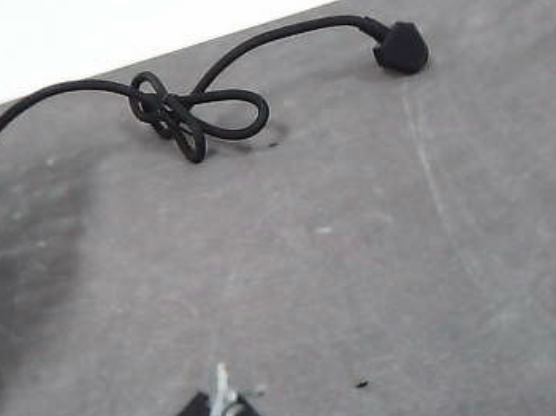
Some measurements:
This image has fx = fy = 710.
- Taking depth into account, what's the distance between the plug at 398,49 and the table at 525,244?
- 0.231 m
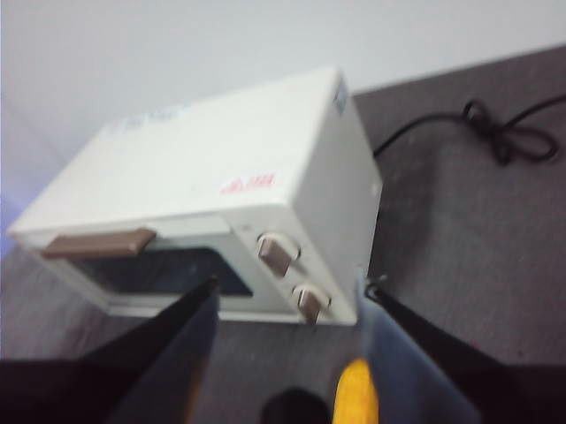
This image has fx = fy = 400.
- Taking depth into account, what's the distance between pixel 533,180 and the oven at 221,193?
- 0.371 m
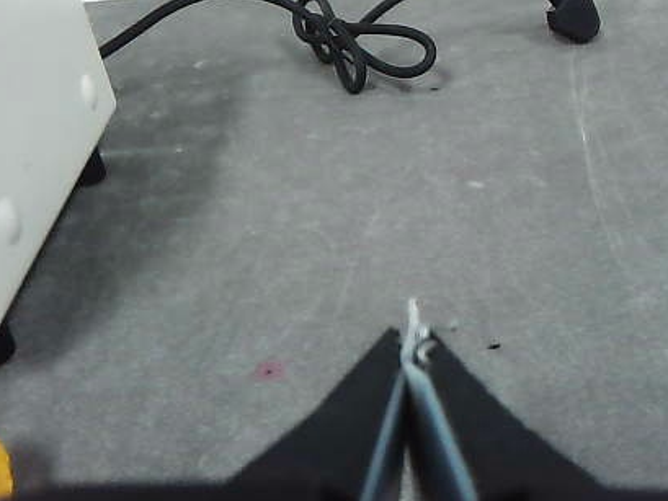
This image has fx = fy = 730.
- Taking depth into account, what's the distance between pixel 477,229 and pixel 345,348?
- 0.097 m
